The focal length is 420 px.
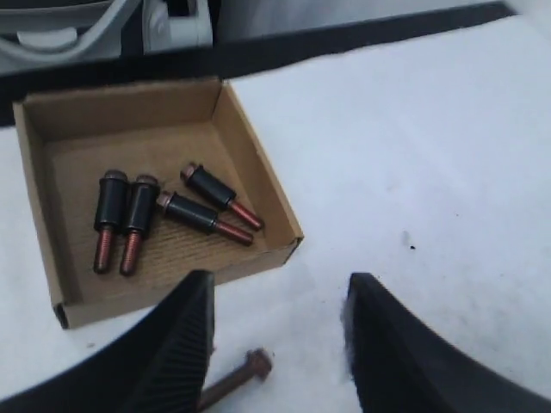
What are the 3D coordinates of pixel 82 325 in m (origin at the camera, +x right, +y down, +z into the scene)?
(-0.113, 0.081, 0.251)

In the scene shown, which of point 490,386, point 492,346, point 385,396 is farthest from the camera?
point 492,346

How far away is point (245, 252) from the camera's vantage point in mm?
311

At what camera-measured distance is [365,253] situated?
1.114ft

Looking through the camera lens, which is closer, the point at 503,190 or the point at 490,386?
the point at 490,386

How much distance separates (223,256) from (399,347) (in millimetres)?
233

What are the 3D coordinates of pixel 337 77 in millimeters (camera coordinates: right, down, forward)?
(66, -119, 457)

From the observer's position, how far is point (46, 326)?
25.3cm

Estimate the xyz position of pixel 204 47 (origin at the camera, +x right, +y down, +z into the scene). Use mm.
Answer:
(-73, -143, 436)

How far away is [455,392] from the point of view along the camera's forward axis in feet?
0.210

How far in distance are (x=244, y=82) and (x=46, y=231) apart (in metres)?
0.237

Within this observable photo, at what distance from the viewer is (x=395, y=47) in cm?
51.6

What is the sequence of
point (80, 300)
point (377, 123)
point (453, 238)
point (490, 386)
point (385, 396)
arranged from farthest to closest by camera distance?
point (377, 123)
point (453, 238)
point (80, 300)
point (385, 396)
point (490, 386)

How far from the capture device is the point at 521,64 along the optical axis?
0.570 metres

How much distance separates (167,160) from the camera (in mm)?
341

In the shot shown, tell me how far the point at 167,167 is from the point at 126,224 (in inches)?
2.70

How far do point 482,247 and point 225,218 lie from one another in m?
0.225

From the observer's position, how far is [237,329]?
0.279 meters

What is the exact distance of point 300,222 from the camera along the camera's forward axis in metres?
0.341

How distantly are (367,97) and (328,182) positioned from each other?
5.13 inches

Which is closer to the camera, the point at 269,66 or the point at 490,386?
the point at 490,386

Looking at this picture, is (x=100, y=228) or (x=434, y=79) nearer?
(x=100, y=228)

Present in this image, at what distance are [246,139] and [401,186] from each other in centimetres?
15.5
